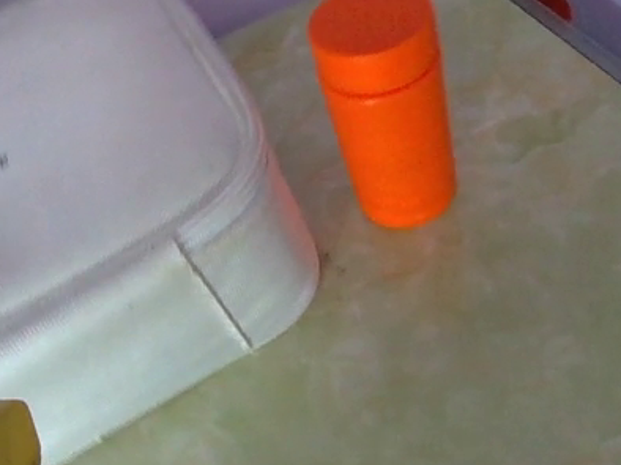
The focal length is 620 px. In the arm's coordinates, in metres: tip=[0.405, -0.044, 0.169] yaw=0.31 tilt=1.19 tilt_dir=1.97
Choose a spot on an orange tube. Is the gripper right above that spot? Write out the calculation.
Orange tube: pixel (388, 104)
Where the gripper would land: below the image
Gap right in the image ≈ 0.007 m
Gap up in the image ≈ 0.152 m
Image right, in the arm's axes = (cos(yaw), sin(yaw)) = (cos(0.31), sin(0.31)) = (0.952, 0.305)
Image up, in the arm's axes = (-sin(yaw), cos(yaw)) = (-0.305, 0.952)
Move = gap right × image right + gap up × image up = 0.007 × (0.952, 0.305) + 0.152 × (-0.305, 0.952) = (-0.040, 0.147) m
Goal = tip + move = (0.405, -0.044) + (-0.040, 0.147) = (0.365, 0.103) m
Distance to move = √((-0.040)² + 0.147²) = 0.152 m
Lined up (within 0.02 m)? 0.152 ≥ 0.02, so no
